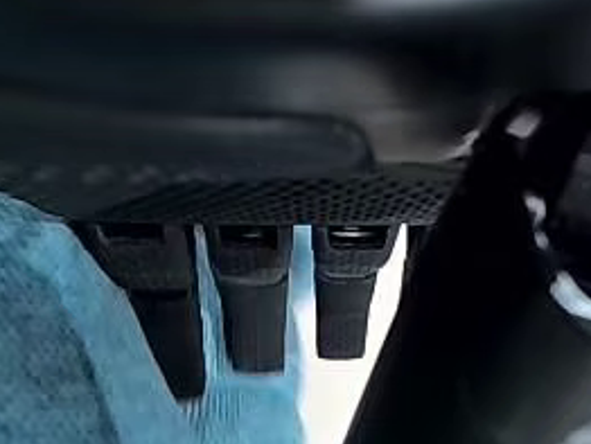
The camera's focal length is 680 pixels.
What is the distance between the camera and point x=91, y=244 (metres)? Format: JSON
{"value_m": 0.114}
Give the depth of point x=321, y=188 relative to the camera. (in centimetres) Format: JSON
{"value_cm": 8.6}
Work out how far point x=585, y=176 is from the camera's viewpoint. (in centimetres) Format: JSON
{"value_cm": 5.9}
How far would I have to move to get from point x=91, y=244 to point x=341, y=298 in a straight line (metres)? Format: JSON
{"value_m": 0.061}
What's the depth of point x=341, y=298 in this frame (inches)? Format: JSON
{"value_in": 6.1}
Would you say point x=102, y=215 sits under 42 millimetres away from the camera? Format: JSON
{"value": false}
